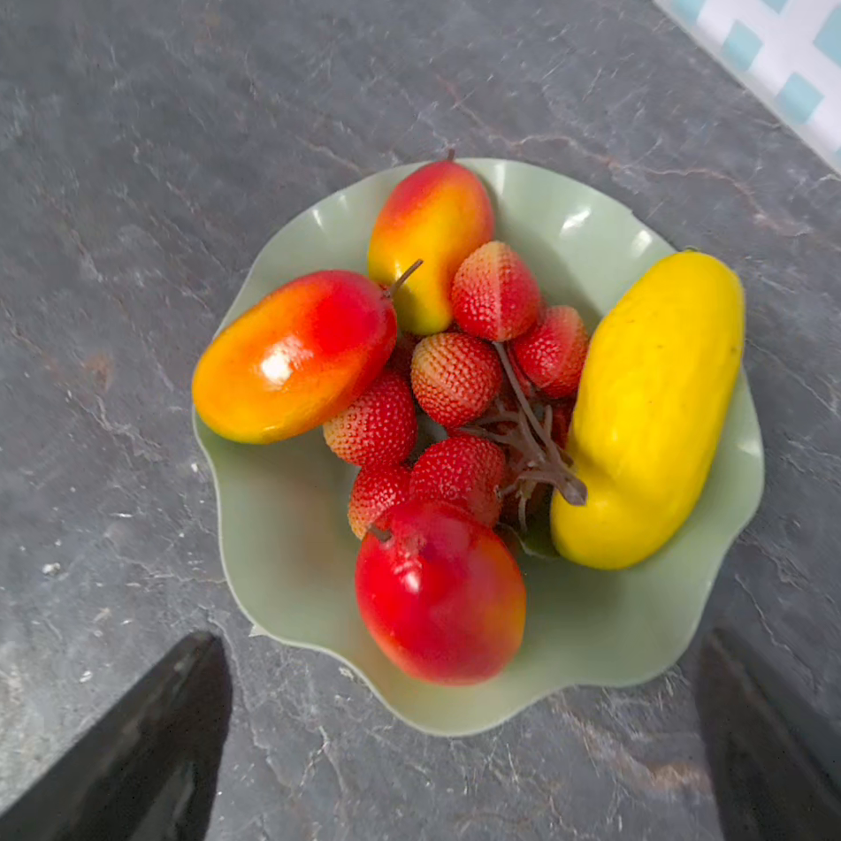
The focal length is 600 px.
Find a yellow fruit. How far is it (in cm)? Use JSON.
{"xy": [661, 374], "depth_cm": 21.5}
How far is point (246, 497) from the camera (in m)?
0.222
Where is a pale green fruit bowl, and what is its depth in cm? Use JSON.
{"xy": [613, 625], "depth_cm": 22.5}
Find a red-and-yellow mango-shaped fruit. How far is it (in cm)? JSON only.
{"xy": [301, 352], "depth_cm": 20.4}
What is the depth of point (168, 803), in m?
0.084
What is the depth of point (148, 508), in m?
0.276
